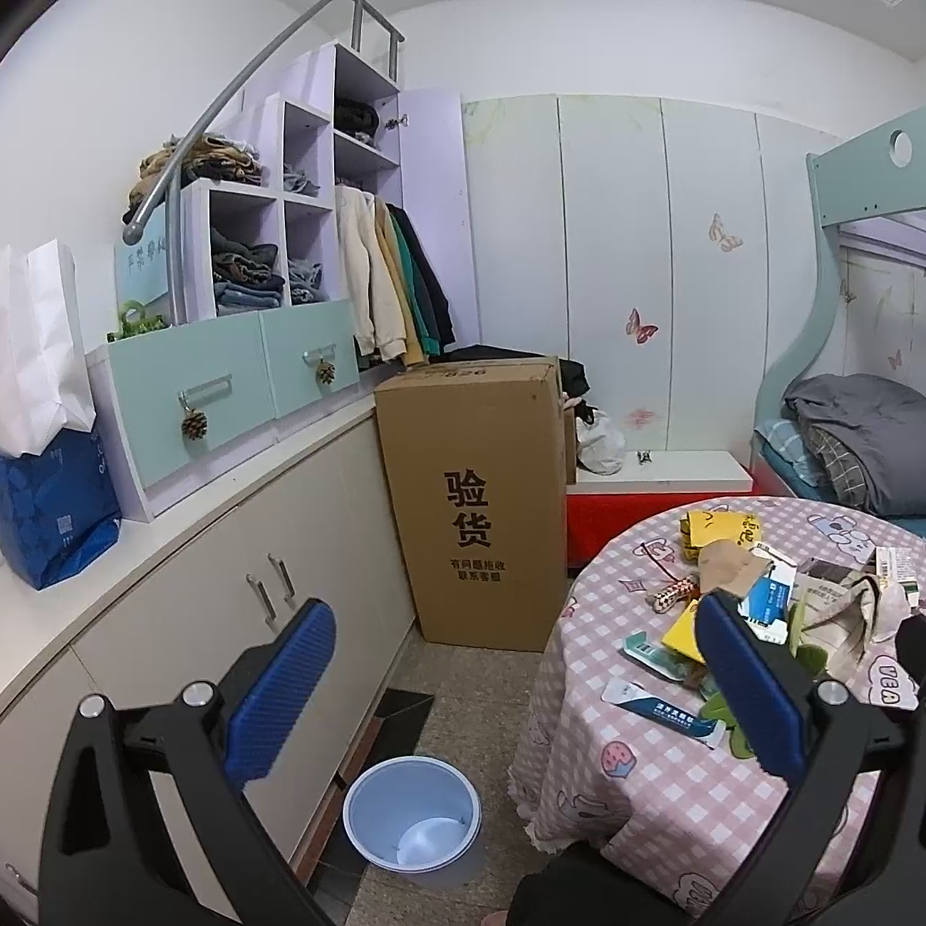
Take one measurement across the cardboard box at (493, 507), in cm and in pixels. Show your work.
Physical span ≈ 44.6 cm
Endpoints: (395, 515), (564, 502)
Apparent span = √((564 − 395)² + (515 − 502)²) = 169 px
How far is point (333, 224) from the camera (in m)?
0.976
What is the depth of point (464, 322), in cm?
153.5
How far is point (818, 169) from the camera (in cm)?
103.9
